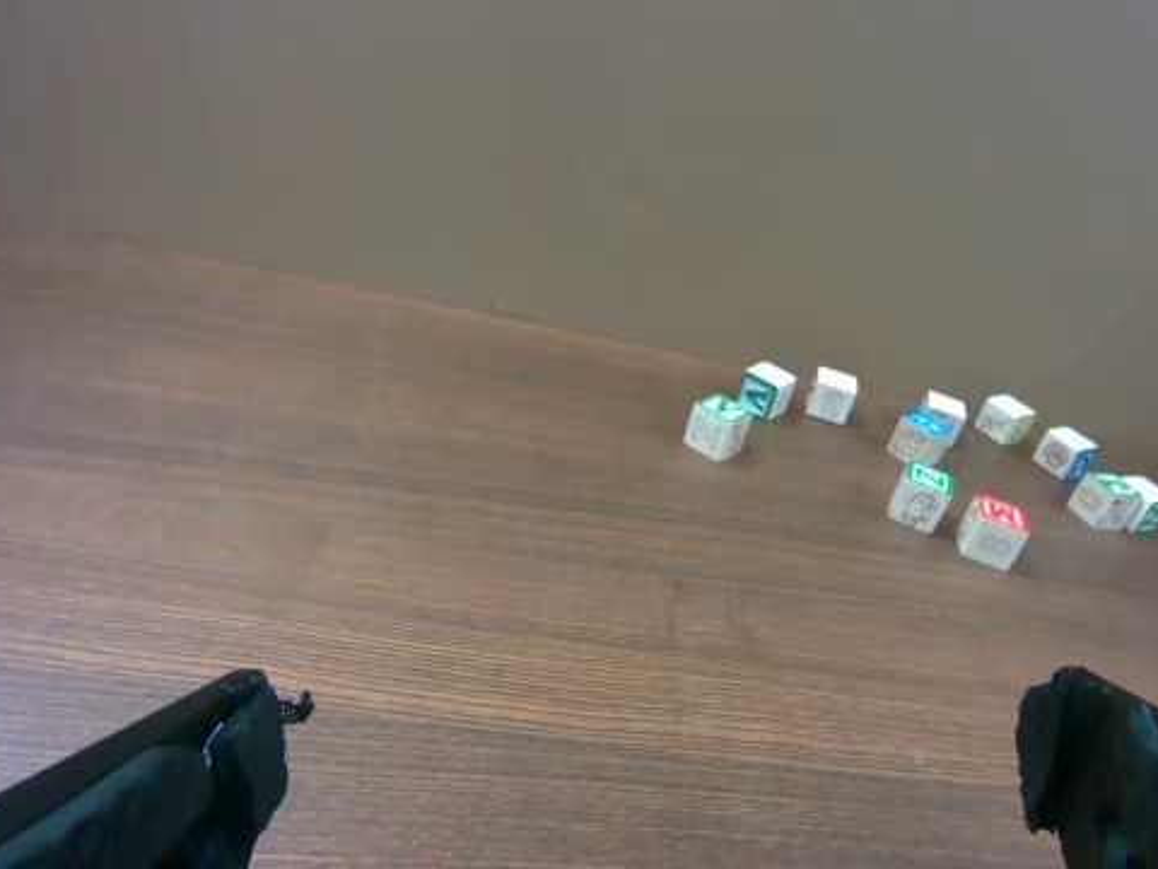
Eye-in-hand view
depth from camera for the small wooden cube at (720, 418)
Answer in cm.
49.5 cm
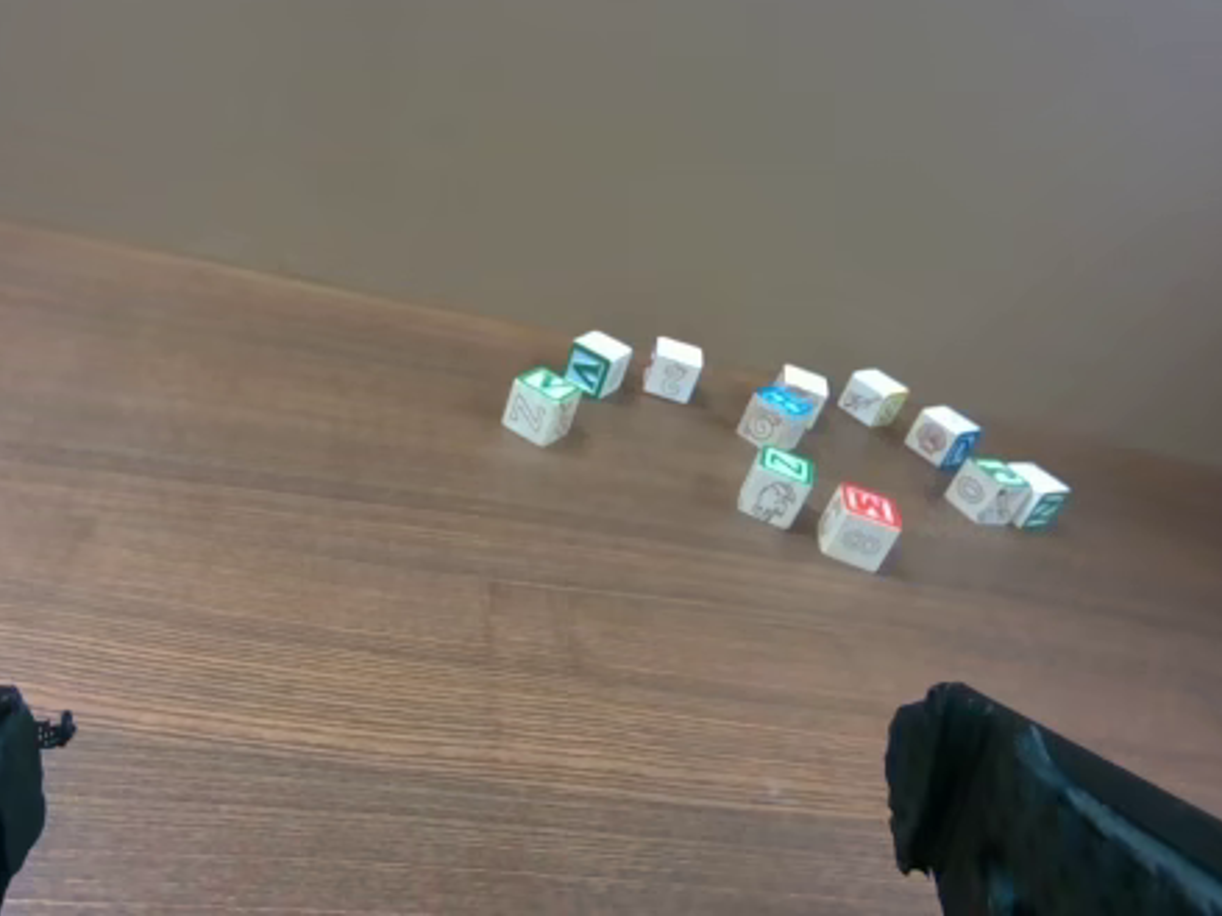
depth from camera for the small wooden cube at (544, 396)
Answer in cm.
49.5 cm
